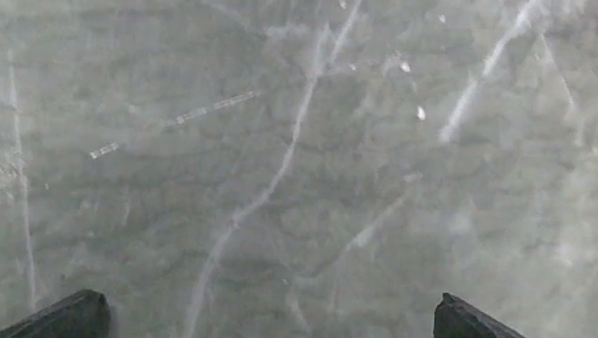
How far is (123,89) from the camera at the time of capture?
6.67 inches

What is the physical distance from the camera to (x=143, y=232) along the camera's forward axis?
0.16 m

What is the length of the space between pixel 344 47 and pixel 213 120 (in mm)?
48

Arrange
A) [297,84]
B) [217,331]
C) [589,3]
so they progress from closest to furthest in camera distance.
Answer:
1. [217,331]
2. [297,84]
3. [589,3]

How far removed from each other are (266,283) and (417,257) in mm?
46

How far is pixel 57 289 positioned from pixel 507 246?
0.428 feet

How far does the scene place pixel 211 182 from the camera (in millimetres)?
167

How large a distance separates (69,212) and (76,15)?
0.188 ft

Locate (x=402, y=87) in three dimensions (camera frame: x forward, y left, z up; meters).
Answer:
(0.189, -0.032, 0.025)

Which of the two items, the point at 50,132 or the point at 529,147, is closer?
the point at 50,132

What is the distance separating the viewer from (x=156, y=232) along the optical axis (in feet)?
0.52

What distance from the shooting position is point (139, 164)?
6.47 inches

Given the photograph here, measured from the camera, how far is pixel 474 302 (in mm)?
173

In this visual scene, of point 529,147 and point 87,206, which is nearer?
point 87,206

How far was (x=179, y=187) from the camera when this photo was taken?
0.17 m

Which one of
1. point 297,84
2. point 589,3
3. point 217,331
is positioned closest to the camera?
point 217,331

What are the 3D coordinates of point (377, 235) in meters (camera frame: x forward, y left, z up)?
(0.173, -0.023, -0.020)

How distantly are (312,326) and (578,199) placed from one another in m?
0.10

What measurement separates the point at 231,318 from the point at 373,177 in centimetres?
5.9

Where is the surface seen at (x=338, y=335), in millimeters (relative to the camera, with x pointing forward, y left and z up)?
(162, -11, -47)

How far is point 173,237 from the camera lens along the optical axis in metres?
0.16

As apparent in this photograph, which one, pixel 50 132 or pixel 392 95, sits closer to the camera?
pixel 50 132

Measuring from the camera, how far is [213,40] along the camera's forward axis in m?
0.18
